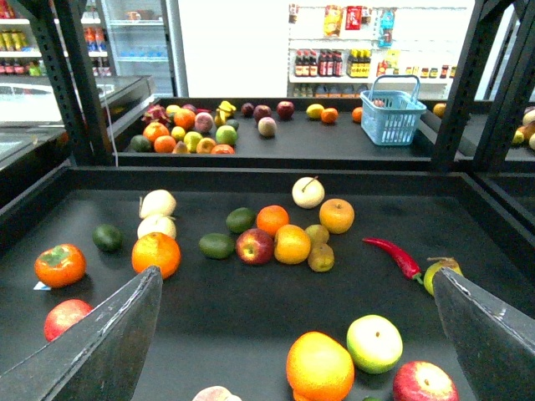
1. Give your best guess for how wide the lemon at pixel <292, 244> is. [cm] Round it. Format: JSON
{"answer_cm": 8}
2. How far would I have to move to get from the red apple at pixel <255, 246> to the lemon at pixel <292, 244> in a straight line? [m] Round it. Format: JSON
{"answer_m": 0.08}
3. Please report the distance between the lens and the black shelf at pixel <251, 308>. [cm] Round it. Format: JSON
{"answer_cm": 62}
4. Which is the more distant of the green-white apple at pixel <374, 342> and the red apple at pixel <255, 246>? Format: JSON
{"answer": "red apple"}
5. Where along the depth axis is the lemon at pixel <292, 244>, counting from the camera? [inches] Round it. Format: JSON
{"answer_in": 27}
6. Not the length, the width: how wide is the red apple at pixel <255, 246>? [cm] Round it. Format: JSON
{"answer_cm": 8}
